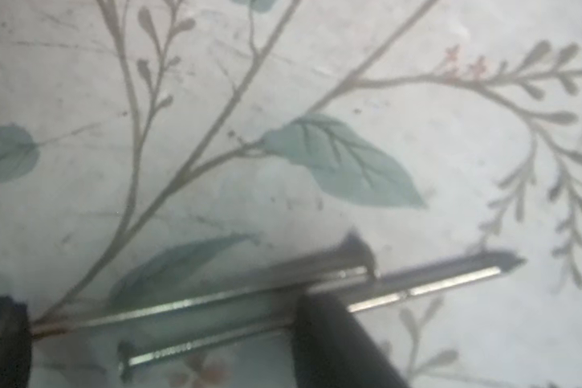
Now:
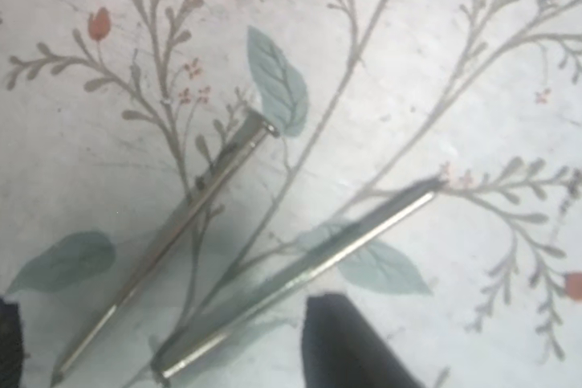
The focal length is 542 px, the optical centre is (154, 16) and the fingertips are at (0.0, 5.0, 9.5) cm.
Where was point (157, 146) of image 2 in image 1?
[90, 21]
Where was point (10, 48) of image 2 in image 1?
out of view
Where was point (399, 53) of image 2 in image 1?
out of view
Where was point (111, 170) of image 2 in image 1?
[32, 50]
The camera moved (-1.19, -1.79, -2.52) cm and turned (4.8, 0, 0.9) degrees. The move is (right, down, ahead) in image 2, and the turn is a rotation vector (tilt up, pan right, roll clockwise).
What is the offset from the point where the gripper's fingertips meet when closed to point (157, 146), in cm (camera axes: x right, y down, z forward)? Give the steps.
Same point in image 1: (90, 21)
Lens distortion: small, but non-square pixels can throw off triangulation
Estimated depth ≈ 11.9 cm
Right of the camera ≈ 0.1 cm
Down from the camera ≈ 2.7 cm
Offset = (right, down, depth) - fingertips = (0.1, 2.7, 11.9) - (0.0, 5.0, 9.5) = (0.1, -2.3, 2.4) cm
Is that point where the fingertips would close? no
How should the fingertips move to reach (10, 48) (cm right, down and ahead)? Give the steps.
Same point in image 1: out of view, so can't triangulate
Estimated depth ≈ 11.9 cm
Right of the camera = (x - centre x) × depth / focal length = (10 - 154) × 11.9 / 542 = -3.2 cm
Down from the camera = (y - centre y) × depth / focal length = (48 - 16) × 11.9 / 542 = 0.7 cm
Offset = (right, down, depth) - fingertips = (-3.2, 0.7, 11.9) - (0.0, 5.0, 9.5) = (-3.2, -4.3, 2.4) cm
Is that point where the fingertips would close? no
